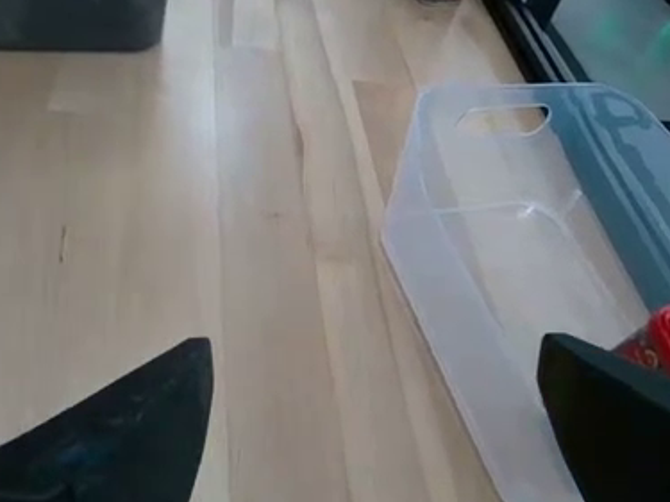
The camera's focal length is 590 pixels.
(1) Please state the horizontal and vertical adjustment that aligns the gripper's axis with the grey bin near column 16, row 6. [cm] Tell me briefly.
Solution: Move 17.3 cm left and 8.0 cm up.
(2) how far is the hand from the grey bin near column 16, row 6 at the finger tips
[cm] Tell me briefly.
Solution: I estimate 31.1 cm.
